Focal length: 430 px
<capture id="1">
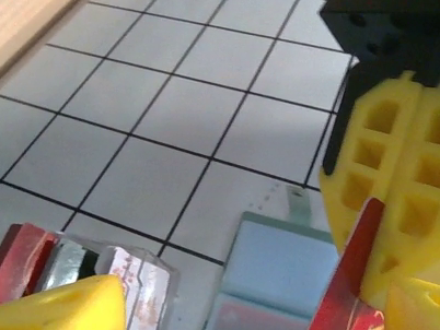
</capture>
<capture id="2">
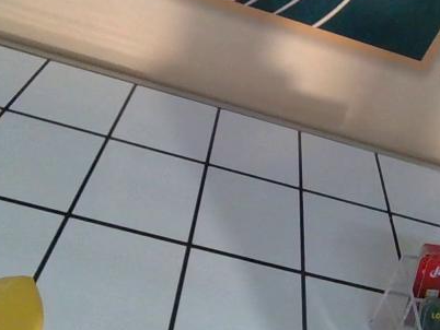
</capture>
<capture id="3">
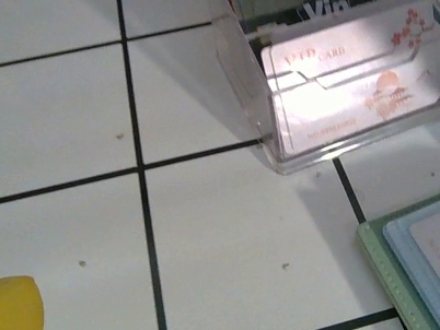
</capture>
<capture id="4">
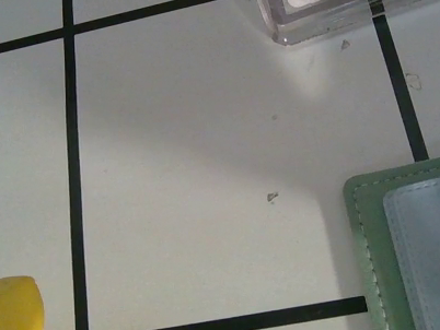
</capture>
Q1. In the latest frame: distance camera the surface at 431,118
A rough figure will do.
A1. approx. 115 millimeters

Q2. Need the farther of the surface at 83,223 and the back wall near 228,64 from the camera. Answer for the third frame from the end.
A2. the back wall near 228,64

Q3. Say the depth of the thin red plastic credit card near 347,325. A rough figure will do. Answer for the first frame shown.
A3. approx. 122 millimeters

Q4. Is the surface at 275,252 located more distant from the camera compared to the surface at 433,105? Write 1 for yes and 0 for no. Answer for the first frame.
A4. 1

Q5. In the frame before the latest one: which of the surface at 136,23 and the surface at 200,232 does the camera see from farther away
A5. the surface at 136,23

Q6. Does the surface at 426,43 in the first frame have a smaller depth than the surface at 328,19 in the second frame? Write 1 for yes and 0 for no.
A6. 1

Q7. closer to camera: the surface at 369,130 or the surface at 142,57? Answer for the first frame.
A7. the surface at 369,130

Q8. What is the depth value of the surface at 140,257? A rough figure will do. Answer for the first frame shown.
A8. approx. 367 millimeters

